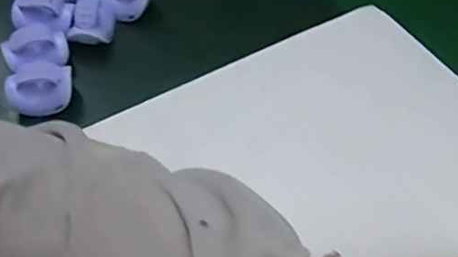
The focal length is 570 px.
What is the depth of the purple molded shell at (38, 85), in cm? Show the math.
Edges: (3, 88), (72, 88)
Actual size ~ 4.4 cm
Apparent size = 72 - 3 = 69 px
Depth = focal length * actual size / apparent size = 570 * 4.4 / 69 = 36.3 cm
